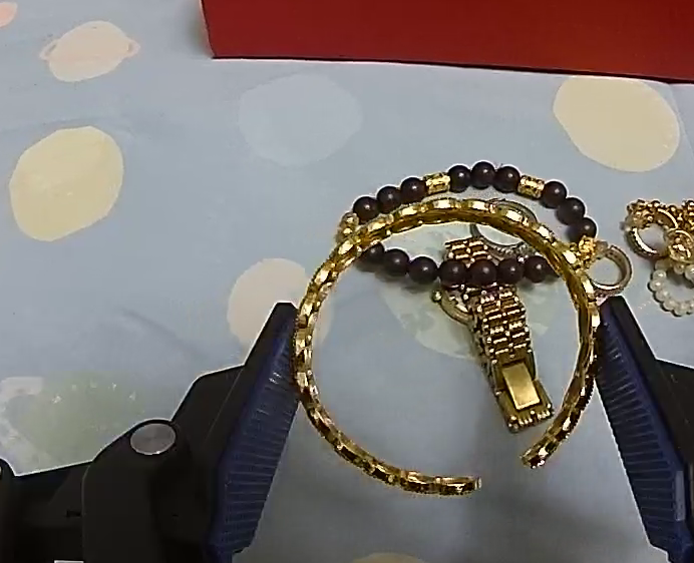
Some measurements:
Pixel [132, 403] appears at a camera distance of 16cm.
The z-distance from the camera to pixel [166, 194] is 19cm.
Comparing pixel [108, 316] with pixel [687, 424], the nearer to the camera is pixel [687, 424].
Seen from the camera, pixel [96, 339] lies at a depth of 17cm.
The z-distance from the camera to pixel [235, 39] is 22cm.
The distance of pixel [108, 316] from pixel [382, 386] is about 8cm.
